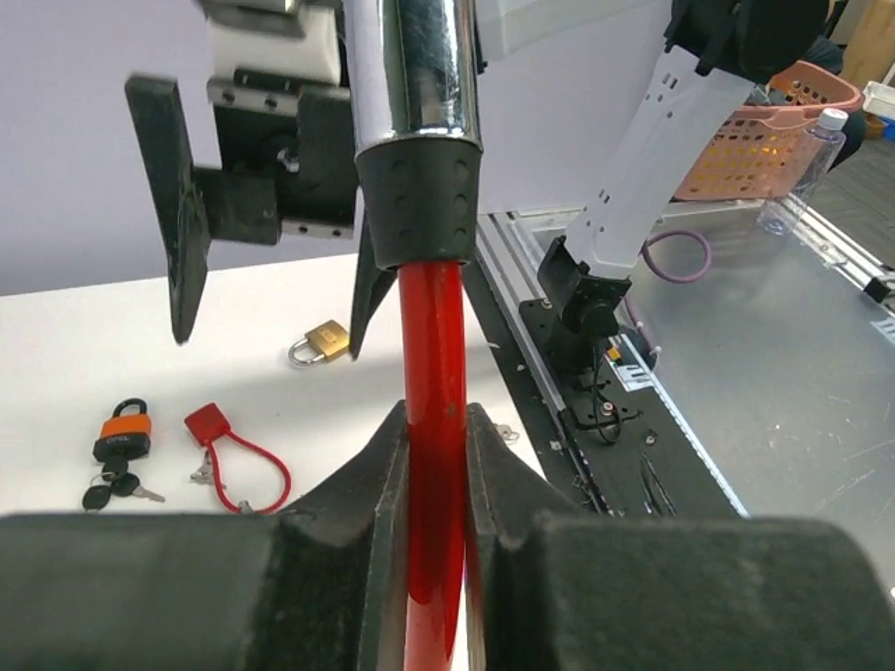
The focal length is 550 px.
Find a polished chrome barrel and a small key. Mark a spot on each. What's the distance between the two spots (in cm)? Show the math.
Polished chrome barrel: at (411, 48), depth ≈ 9.5 cm
Small key: at (129, 485), depth ≈ 49.6 cm
Difference in the image plane ≈ 34.2 cm
Depth difference = 49.6 - 9.5 = 40.1 cm
Total distance = √(difference in the image plane² + depth difference²) = √(34.2² + 40.1²) = 52.7 cm
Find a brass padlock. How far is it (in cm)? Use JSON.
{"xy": [327, 341], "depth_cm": 62.1}
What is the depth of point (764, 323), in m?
0.69
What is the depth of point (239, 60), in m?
0.25
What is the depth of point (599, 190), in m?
0.49
